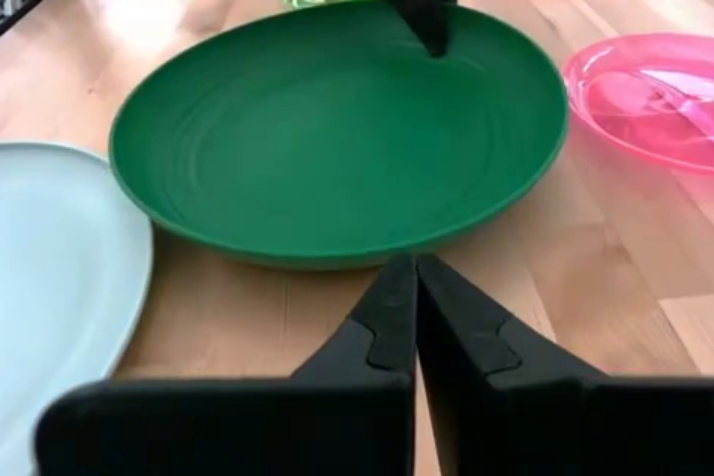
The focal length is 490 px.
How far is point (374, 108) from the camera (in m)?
0.310
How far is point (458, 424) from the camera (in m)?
0.072
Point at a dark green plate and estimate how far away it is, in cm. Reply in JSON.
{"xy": [318, 147], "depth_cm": 28.7}
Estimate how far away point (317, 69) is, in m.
0.339
